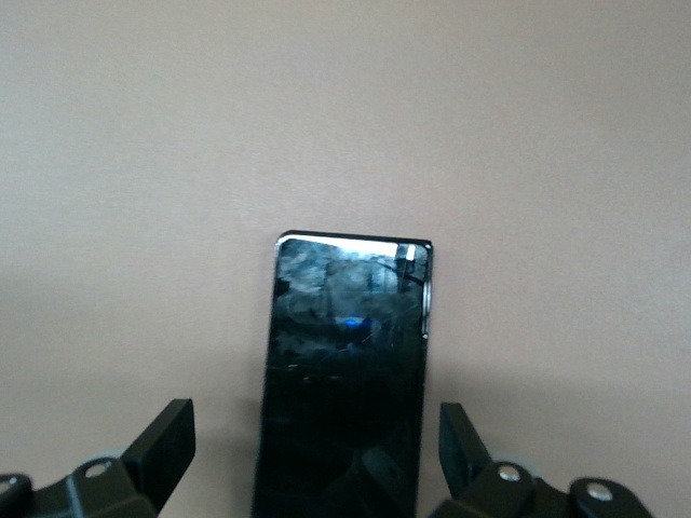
Determine the axial distance between the fingertips and the phone. Roughly is fine. Say it as you would aloud.

Two centimetres.

Gripper-to-phone alignment offset, please. Roughly is fine. Say it as you would aloud.

One centimetre right; one centimetre up.

